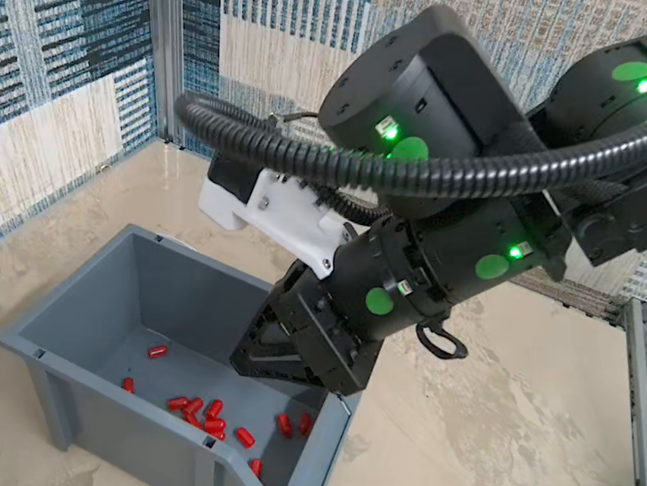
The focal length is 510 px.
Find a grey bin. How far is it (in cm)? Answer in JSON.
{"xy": [150, 295], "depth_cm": 50.3}
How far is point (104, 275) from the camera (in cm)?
44.0
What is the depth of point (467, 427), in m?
0.497
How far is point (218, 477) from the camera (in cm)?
34.4
